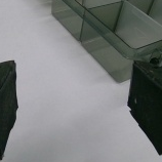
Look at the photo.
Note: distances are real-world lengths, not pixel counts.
Q: Let me check the distance from the spot at (28, 120) to the spot at (134, 129).
A: 3.2 inches.
Q: Quick one: how much further out is the spot at (118, 64) than the spot at (28, 120)?
A: 1.5 inches.
Q: Estimate how far from the lens the spot at (34, 37) is.
A: 9.1 inches.
Q: Tell me the distance from the viewpoint to the spot at (65, 33).
A: 9.7 inches.
Q: Distance from camera to the spot at (134, 57): does it exceed 3.6 inches? (Y/N)
A: Y.
